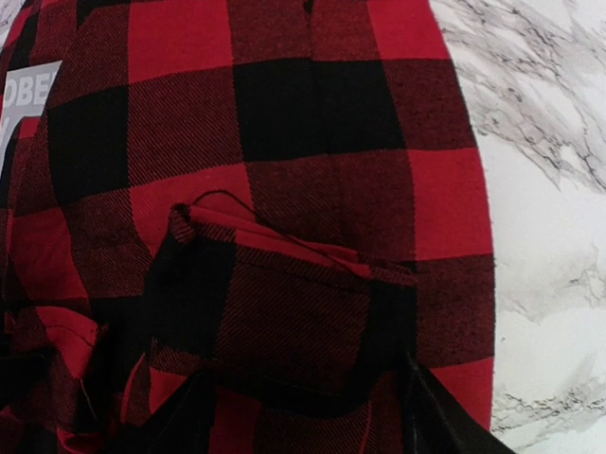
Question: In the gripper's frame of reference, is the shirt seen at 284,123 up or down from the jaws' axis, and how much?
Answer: It's 7.2 cm up in the gripper's frame.

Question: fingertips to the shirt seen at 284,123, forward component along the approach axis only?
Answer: Around 4.5 cm forward.

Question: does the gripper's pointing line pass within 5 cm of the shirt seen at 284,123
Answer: No

